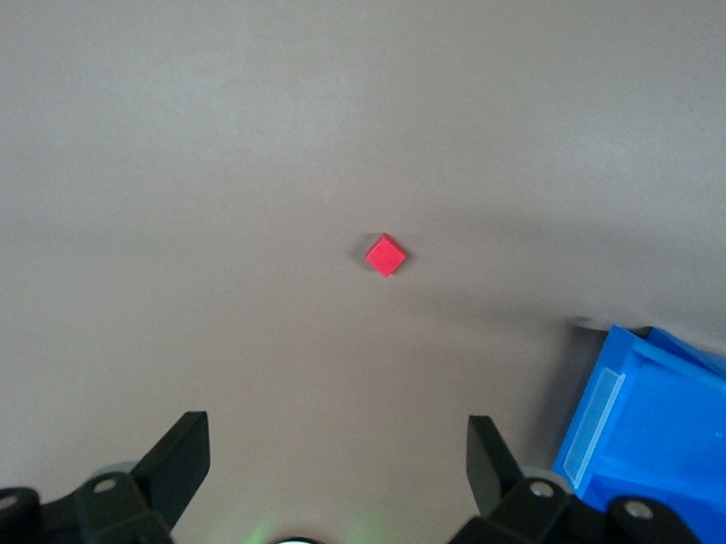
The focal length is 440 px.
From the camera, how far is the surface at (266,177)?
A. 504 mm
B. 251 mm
A. 504 mm
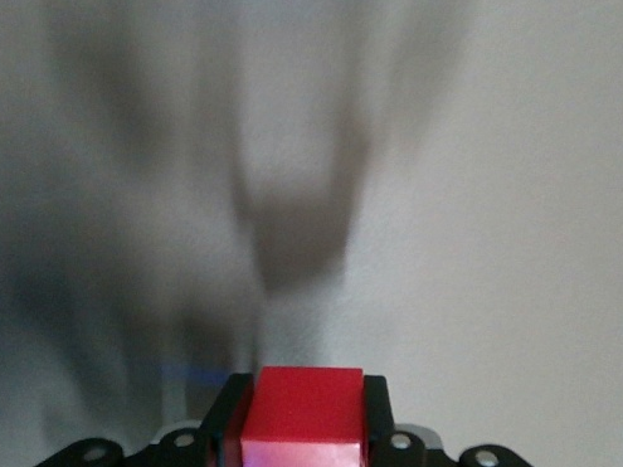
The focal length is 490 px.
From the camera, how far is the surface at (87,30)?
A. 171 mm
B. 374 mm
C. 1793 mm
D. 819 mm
A. 171 mm
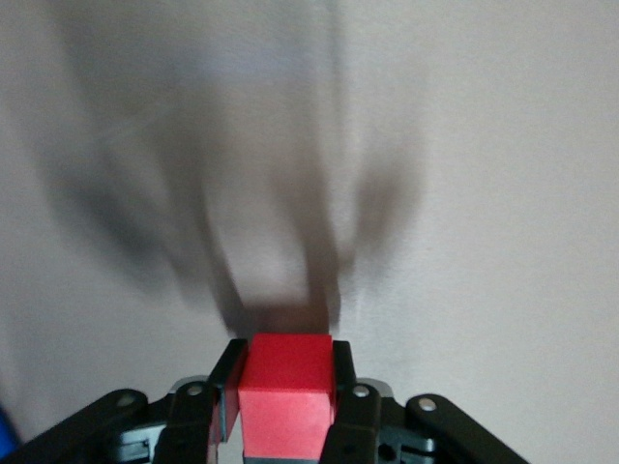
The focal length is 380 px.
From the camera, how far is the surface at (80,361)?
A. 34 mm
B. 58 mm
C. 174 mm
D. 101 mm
C. 174 mm
